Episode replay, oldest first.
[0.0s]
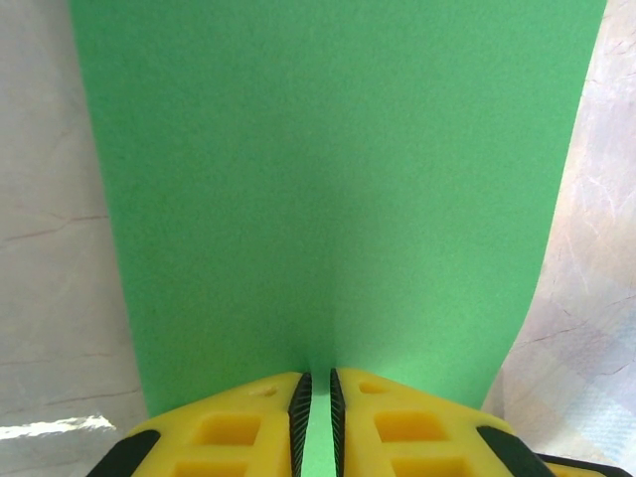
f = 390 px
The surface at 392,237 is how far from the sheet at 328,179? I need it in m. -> 0.022 metres
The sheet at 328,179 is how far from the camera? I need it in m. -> 0.070 metres
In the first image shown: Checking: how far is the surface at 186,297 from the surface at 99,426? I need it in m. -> 0.030 metres
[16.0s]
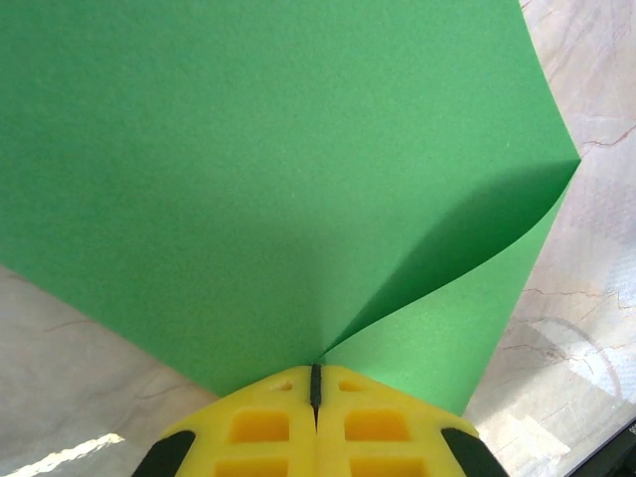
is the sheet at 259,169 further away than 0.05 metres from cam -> Yes
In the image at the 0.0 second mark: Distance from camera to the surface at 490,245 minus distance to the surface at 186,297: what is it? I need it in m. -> 0.032 metres
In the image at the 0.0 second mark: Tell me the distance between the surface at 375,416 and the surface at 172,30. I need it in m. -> 0.068 metres
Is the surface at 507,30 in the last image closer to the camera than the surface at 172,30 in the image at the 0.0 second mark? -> No
